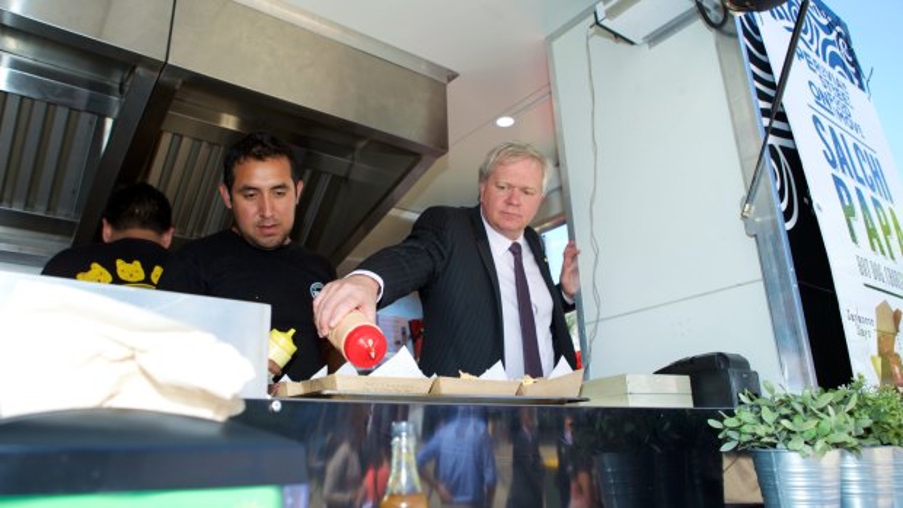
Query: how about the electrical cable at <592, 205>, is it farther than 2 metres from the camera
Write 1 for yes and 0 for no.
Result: 1
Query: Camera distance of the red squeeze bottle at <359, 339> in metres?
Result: ~1.72 metres
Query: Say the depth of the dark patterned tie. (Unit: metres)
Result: ~2.85 metres
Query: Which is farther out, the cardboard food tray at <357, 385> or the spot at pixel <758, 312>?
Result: the spot at pixel <758, 312>
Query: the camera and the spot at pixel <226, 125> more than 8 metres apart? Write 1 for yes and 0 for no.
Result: 0
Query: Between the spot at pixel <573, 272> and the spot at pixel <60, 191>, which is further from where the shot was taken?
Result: the spot at pixel <60, 191>
